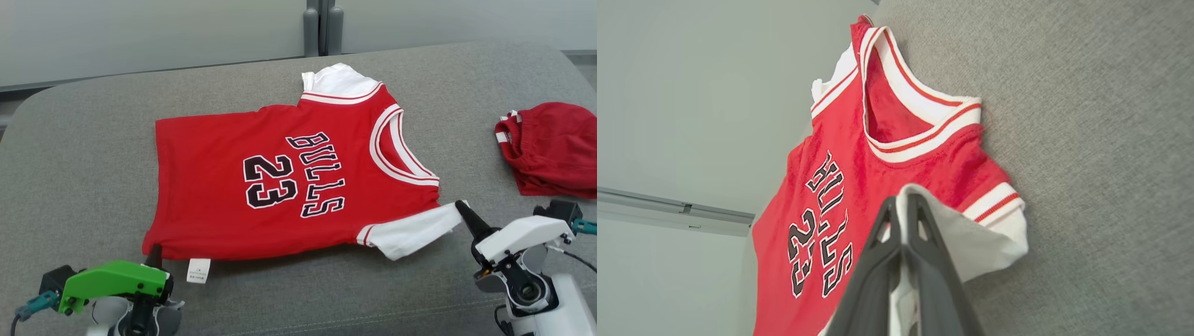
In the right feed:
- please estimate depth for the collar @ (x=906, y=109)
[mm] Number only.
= 244
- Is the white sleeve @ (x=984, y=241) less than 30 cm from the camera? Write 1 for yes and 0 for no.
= 1
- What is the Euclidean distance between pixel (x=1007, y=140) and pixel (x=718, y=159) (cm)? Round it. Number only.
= 106
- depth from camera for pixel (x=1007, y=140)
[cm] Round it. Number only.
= 17
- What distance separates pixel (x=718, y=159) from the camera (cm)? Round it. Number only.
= 100
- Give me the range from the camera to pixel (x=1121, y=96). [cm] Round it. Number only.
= 13
